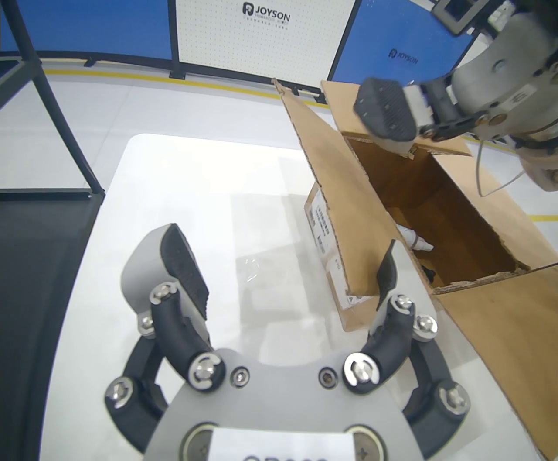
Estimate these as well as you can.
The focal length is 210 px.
Would you say the point at (71,33) lies more than 90cm from where the camera is? Write 1 for yes and 0 for no.
Answer:
1
What's the depth to the table at pixel (174,183)?
Answer:
36.9cm
Please estimate how far the table at pixel (174,183) lies from the point at (454,404).
Answer:
42.2cm
What is the depth separation between the point at (178,239) and the point at (501,308), the farther of the two?
Answer:
6.9cm
What's the spatial distance between the point at (437,50) and the point at (501,308)?
Answer:
321.3cm
How far away from the viewer does the point at (454,404) sit?
Answer:
5.6cm
The point at (203,38) or the point at (168,315), which one's closer?
Answer:
The point at (168,315)
Please report the distance between the lens and the point at (437,50).
Answer:
210.2cm
